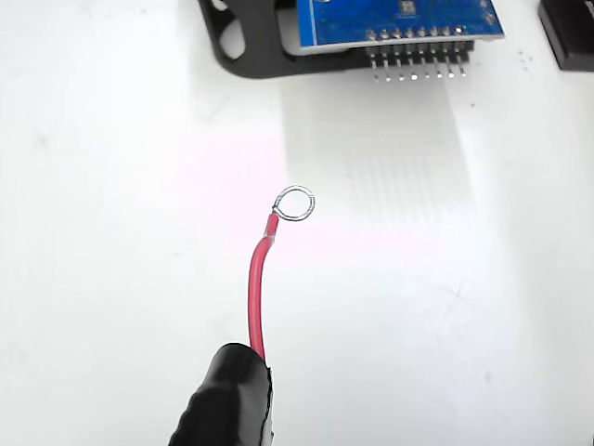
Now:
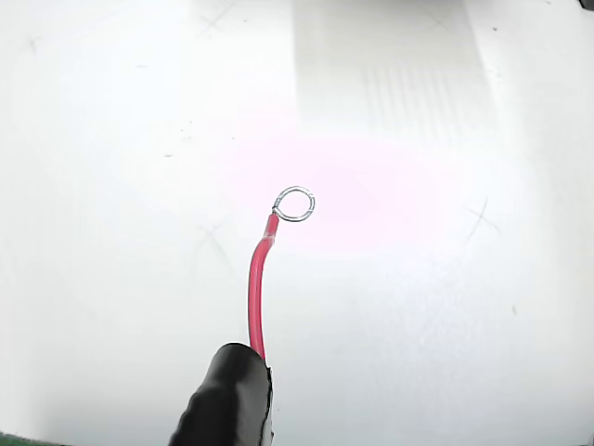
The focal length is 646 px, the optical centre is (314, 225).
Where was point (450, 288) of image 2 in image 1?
[427, 362]
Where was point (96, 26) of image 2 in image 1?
[102, 121]
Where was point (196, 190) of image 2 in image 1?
[202, 282]
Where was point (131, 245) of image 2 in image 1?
[148, 333]
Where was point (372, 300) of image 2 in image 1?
[358, 376]
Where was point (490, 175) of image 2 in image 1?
[465, 254]
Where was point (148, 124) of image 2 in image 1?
[157, 220]
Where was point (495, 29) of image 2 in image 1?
[473, 105]
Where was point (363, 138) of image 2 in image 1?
[348, 227]
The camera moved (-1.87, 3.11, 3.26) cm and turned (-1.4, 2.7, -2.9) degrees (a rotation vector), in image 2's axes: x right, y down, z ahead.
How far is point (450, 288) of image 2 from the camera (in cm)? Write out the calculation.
In image 1: (427, 362)
Lens distortion: small
With the camera's turn undone = (427, 362) rotated by (1.4, -2.7, 2.9) degrees = (389, 349)
Parallax in x = 389 - 450 = -61 px
Pixels from centre = 389 - 314 = 75 px
Depth = (focal length × move right - pixels from centre × move ahead) / parallax = (646 × (-1.87) - 75 × 3.26) / (-61) = (-1208.02 - 244.5) / (-61) = -1452.52 / (-61) = 23.8 cm
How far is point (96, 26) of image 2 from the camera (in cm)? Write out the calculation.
In image 1: (102, 121)
Lens distortion: too large to triangulate
Estimated depth ≈ 30.8 cm
